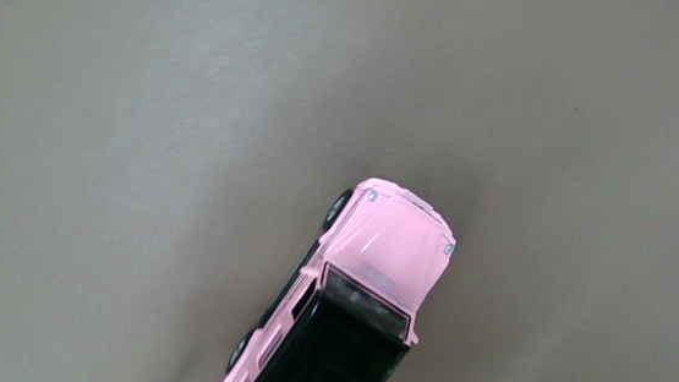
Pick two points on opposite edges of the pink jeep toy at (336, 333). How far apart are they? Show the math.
True size: about 5.5 cm
Edges: (280, 295), (392, 371)
Apparent size = sqrt((392 - 280)^2 + (371 - 295)^2) = 135 px
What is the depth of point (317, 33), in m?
0.198
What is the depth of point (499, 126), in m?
0.209
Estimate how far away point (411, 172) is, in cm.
21.0
